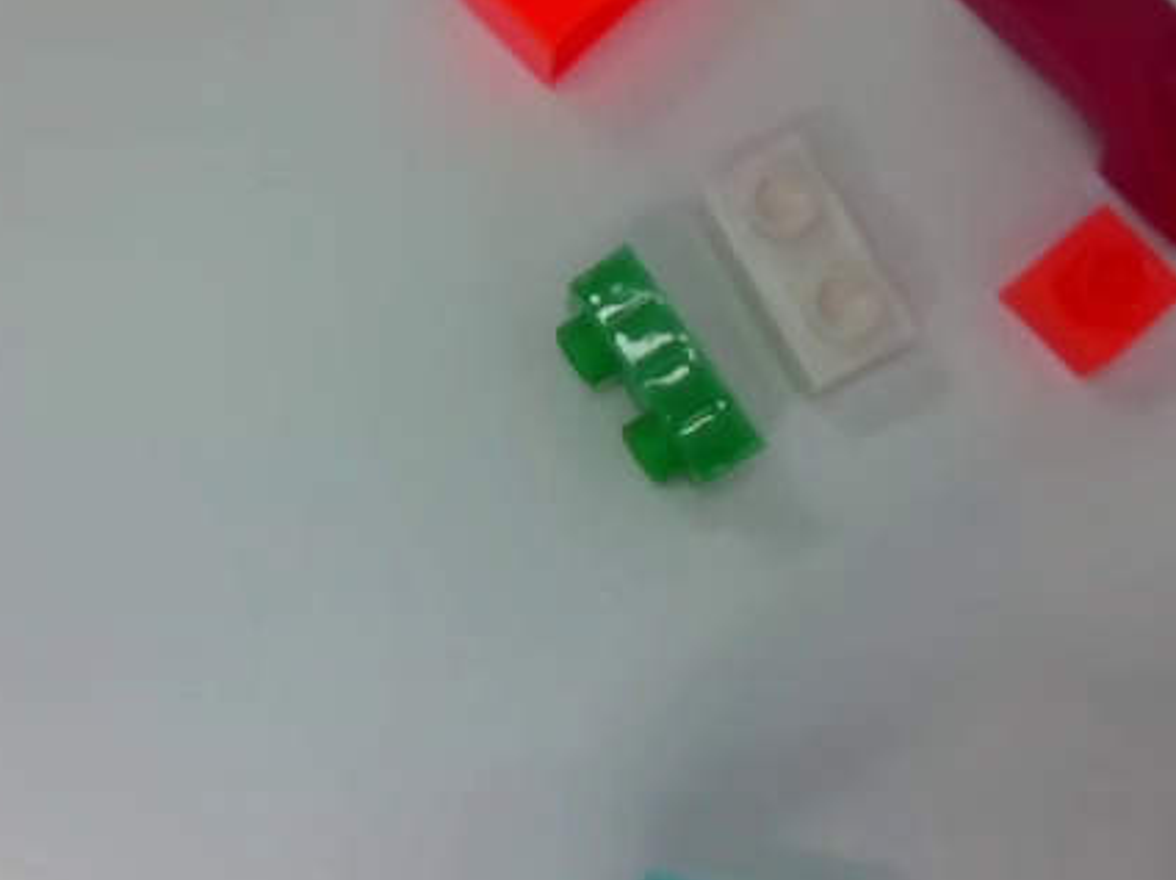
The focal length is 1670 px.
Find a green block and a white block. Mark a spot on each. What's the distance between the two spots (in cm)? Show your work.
Green block: pixel (621, 336), depth: about 21.7 cm
White block: pixel (831, 303), depth: about 22.1 cm
Gap in the image plane: about 2.8 cm
Depth gap = 22.1 - 21.7 = 0.4 cm
Total distance = sqrt(gap in the image plane^2 + depth gap^2) = sqrt(2.8^2 + 0.4^2) = 2.8 cm
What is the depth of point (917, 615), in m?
0.223
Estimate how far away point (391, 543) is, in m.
0.228
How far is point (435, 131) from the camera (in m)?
0.236
